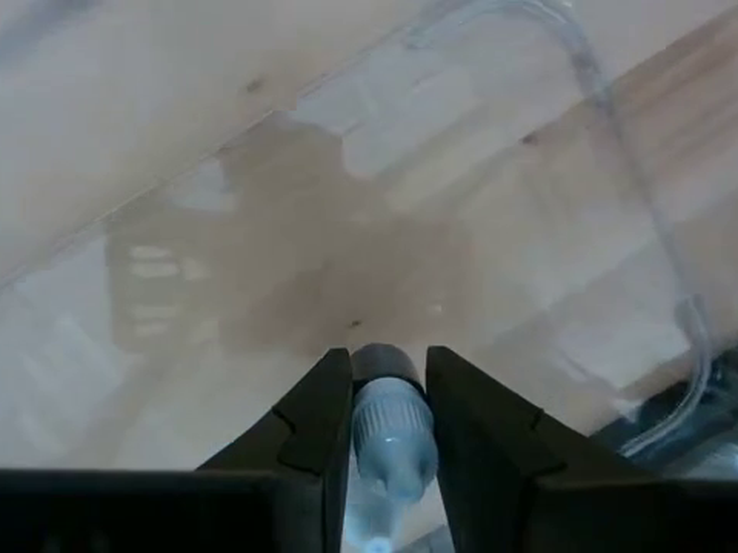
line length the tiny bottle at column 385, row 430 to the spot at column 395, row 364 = 1.9 cm
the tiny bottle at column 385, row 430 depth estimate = 8.2 cm
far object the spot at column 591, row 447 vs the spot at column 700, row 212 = the spot at column 700, row 212
